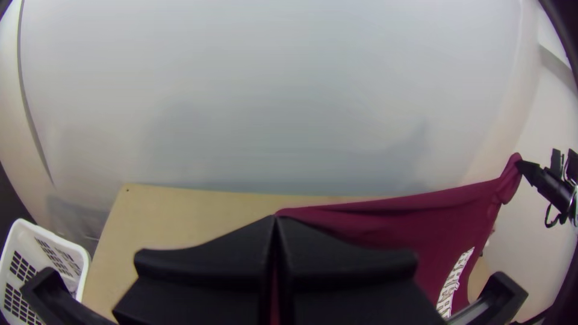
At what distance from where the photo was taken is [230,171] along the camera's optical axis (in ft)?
1.653

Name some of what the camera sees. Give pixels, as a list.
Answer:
- white basket [53, 238]

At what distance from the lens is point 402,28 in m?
0.324

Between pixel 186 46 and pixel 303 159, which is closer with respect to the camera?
pixel 186 46

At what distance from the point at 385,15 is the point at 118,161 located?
71.3cm

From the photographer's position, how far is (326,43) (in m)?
0.345

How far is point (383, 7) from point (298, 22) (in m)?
0.198

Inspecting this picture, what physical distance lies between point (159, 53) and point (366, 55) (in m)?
0.415

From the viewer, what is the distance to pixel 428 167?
0.647 metres

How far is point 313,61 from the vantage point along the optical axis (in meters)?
0.366

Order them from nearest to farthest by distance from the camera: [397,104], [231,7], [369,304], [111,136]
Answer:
[369,304], [231,7], [111,136], [397,104]

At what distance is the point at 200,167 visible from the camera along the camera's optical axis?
0.481 m

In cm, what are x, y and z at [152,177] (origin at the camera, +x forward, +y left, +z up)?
(47.0, 31.6, -2.8)

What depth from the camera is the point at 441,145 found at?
588 millimetres

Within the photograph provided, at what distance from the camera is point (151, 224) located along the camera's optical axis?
15.52 inches

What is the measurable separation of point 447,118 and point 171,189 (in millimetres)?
880

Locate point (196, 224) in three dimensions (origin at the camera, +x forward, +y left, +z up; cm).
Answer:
(42.6, 17.3, -13.0)
